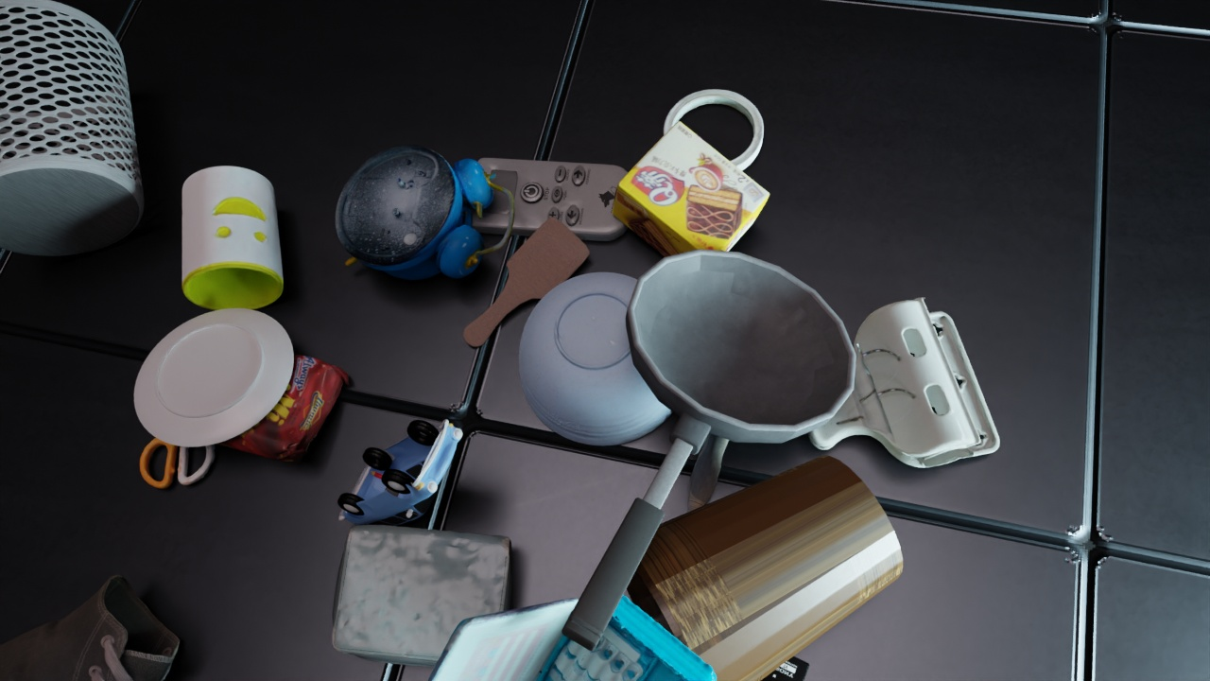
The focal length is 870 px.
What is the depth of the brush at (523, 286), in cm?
77.2
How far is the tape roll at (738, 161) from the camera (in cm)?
81.4
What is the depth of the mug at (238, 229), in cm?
78.1
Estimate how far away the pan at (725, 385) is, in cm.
60.1
